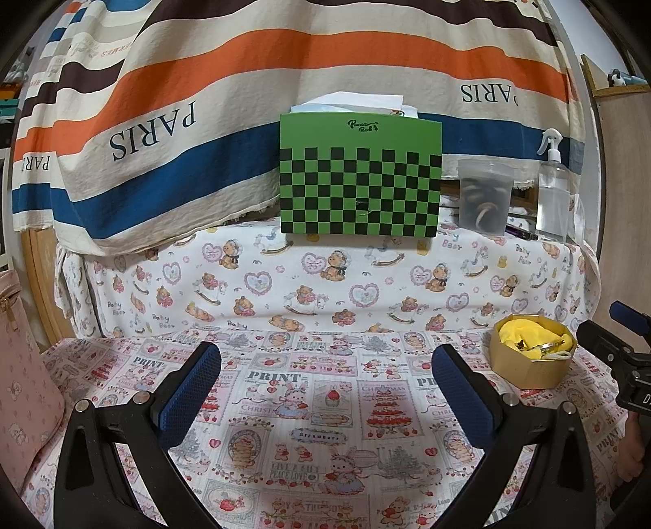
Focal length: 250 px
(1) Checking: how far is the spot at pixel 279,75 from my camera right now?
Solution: About 251 mm
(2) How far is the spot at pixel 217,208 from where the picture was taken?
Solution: About 295 mm
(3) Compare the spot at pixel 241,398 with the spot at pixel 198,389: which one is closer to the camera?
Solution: The spot at pixel 198,389
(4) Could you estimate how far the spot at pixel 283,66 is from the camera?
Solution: About 248 mm
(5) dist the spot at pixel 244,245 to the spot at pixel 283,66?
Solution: About 250 mm
